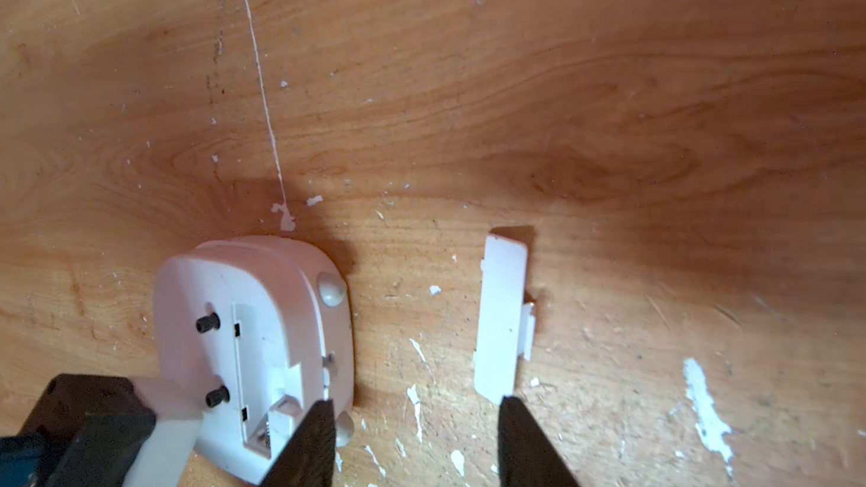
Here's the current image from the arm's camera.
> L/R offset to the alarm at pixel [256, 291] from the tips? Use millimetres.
left by 64
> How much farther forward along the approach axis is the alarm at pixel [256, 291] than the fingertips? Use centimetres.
6
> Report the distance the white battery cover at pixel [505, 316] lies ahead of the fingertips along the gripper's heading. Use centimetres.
5
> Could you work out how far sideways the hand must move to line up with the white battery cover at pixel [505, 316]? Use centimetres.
right by 3
